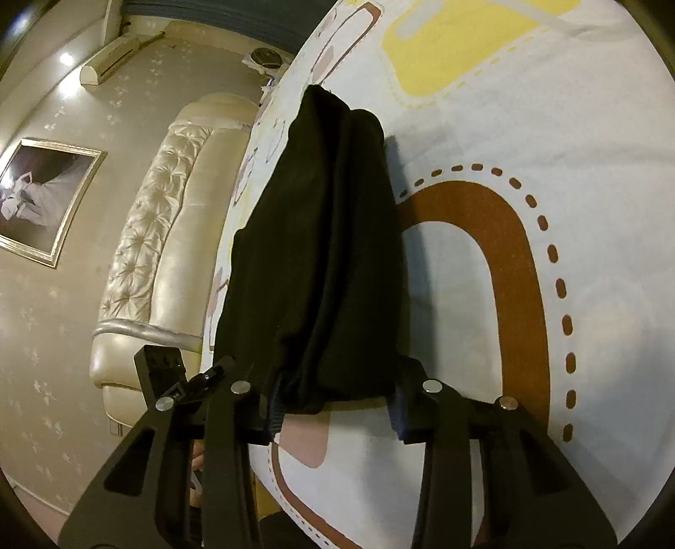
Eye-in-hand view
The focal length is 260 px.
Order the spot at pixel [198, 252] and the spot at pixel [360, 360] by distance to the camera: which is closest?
It looks like the spot at pixel [360, 360] is nearer.
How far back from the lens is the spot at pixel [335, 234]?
About 113 mm.
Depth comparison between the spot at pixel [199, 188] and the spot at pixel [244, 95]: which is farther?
The spot at pixel [244, 95], it's more distant.
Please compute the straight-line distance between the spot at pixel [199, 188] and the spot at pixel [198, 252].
Roughly 358 mm.
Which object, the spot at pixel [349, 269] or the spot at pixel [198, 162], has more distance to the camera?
The spot at pixel [198, 162] is further away.
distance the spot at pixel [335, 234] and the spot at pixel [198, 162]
Just about 1420 mm.
